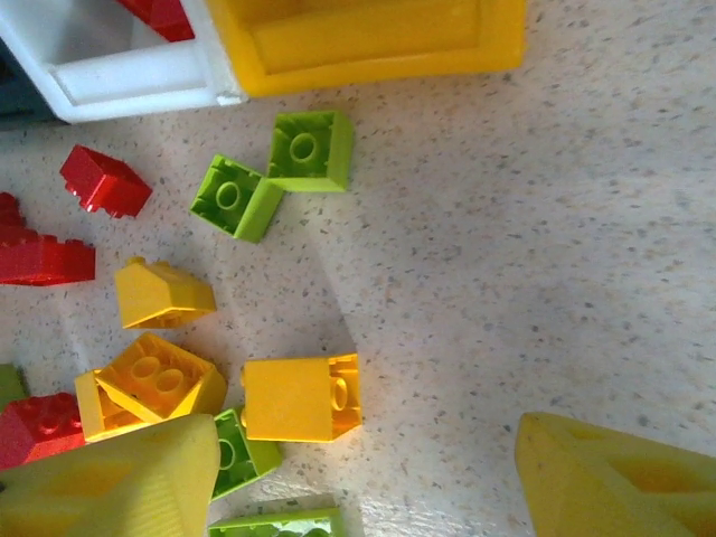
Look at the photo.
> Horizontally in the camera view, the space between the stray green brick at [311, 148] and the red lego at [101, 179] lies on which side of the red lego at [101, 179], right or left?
right
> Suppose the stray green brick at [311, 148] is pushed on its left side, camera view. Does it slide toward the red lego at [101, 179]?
no
